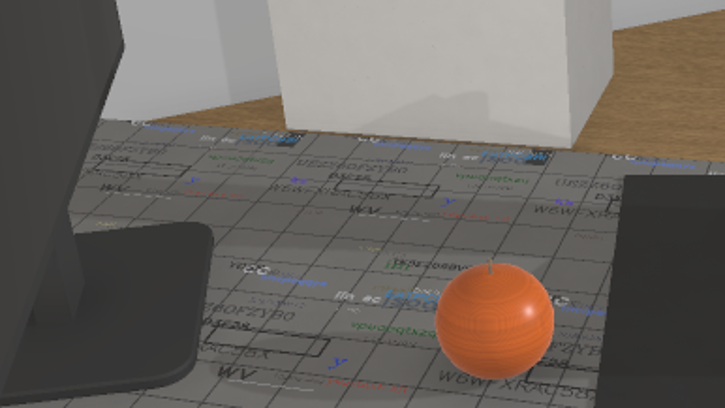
What depth does the camera see the surface at (269, 149) at? 125.4 cm.
What is the distance between the camera and the surface at (92, 111)? 110.0 cm.
Checking: how far is the surface at (205, 296) from my camera right now? 103.2 cm.
How far does the surface at (408, 145) lie from the point of view of this shot? 123.0 cm.
